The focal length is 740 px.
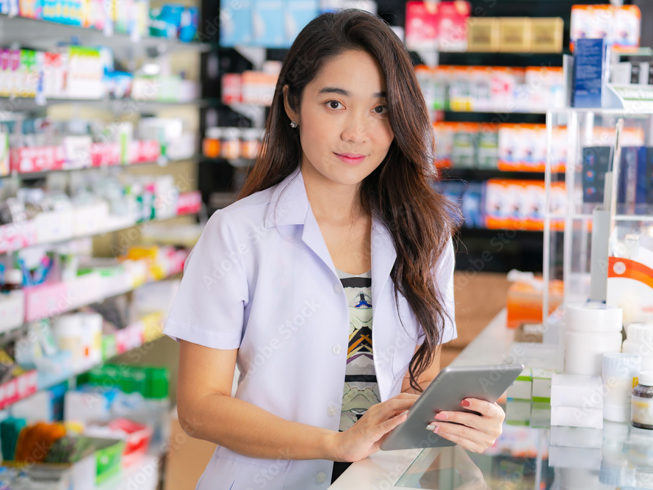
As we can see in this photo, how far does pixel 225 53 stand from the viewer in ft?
17.1

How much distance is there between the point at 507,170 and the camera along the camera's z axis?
4.91 meters

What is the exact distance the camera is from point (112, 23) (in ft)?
12.0

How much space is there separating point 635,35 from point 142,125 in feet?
9.91

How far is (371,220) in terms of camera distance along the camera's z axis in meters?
1.69

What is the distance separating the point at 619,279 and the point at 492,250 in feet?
10.9

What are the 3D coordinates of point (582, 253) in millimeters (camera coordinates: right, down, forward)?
(826, 26, 2408)

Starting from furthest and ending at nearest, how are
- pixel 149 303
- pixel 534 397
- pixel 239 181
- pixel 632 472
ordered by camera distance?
pixel 239 181, pixel 149 303, pixel 534 397, pixel 632 472

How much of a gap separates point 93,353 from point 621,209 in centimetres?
257

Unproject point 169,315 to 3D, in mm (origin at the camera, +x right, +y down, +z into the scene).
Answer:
(-301, 135, 1413)

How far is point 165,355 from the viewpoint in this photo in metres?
4.71

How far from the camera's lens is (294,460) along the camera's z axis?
4.80ft

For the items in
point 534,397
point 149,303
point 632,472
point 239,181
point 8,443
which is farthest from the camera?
point 239,181

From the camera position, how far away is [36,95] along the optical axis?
3.14m

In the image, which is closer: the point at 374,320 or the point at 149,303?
the point at 374,320

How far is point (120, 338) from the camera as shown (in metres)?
3.83

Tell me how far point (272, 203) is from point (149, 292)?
302 centimetres

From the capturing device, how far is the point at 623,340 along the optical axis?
5.88ft

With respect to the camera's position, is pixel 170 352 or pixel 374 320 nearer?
pixel 374 320

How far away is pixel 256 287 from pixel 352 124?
1.23 feet

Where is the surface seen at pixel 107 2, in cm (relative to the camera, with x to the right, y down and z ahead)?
(-107, -119, 361)

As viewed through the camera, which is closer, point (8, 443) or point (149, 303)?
point (8, 443)

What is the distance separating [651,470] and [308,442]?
0.64m
